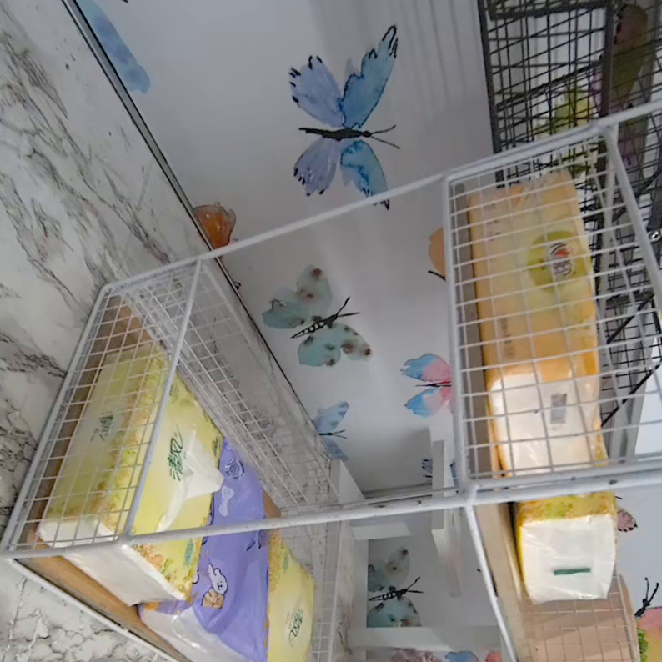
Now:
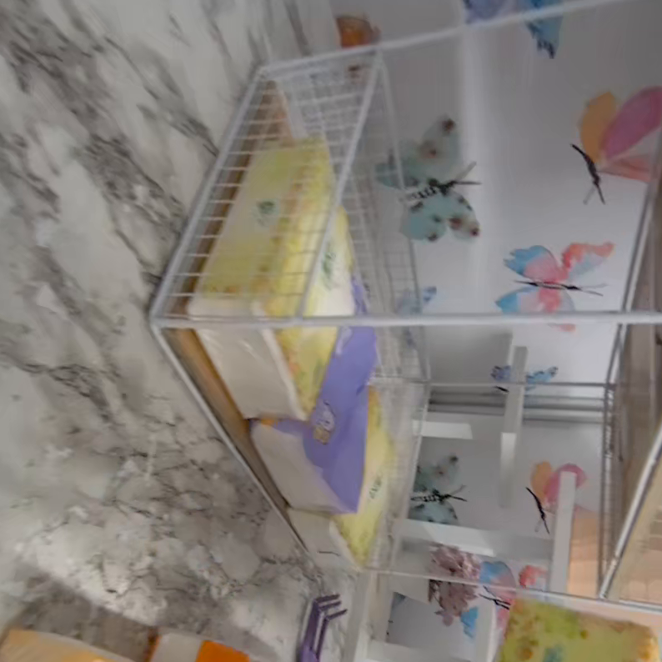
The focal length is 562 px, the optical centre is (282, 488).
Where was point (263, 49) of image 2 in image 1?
[106, 269]
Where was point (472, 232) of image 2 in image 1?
[365, 352]
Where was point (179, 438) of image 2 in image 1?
[58, 647]
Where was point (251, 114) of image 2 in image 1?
[97, 331]
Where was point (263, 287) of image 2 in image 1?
[100, 505]
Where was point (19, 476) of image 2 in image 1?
out of view
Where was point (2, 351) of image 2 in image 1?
out of view
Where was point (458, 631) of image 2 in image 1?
out of view
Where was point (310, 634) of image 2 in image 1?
out of view
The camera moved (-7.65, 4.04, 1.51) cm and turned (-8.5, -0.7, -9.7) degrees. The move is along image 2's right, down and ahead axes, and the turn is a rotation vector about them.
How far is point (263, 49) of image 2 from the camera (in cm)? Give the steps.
In image 1: (106, 269)
Lens distortion: small, but non-square pixels can throw off triangulation
Estimated depth ≈ 35.9 cm
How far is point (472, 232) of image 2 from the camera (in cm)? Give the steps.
In image 1: (365, 352)
Lens distortion: small, but non-square pixels can throw off triangulation
Estimated depth ≈ 65.8 cm
